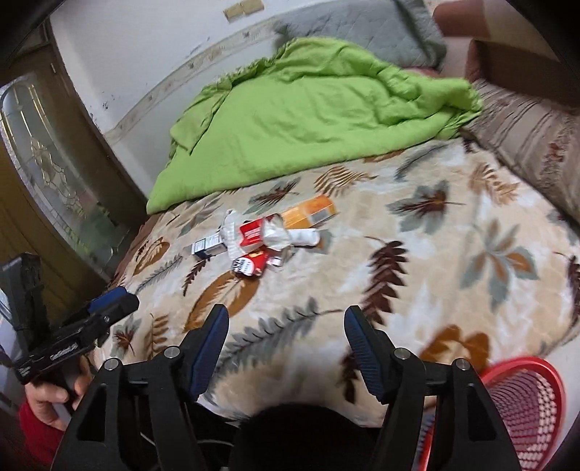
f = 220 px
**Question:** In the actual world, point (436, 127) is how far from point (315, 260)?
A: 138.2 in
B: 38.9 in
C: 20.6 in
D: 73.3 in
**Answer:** C

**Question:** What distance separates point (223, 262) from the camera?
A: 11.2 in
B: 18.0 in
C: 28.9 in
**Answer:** B

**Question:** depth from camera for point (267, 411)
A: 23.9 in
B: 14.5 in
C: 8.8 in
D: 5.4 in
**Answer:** C

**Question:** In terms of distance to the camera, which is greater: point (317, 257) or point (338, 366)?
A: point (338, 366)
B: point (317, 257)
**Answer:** B

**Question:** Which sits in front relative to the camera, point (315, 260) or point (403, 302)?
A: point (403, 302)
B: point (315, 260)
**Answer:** A

